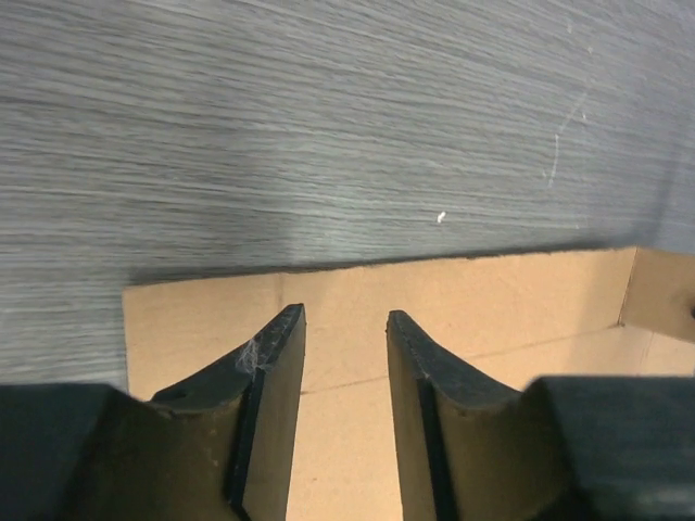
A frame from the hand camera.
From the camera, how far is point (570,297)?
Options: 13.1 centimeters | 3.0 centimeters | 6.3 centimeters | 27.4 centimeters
27.4 centimeters
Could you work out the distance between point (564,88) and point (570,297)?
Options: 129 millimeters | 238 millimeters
129 millimeters
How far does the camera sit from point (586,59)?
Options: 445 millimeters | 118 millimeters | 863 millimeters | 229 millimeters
229 millimeters
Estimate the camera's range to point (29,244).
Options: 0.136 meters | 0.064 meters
0.136 meters
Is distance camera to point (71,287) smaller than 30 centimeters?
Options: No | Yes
Yes
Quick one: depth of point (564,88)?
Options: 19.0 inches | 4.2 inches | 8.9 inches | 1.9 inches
8.9 inches
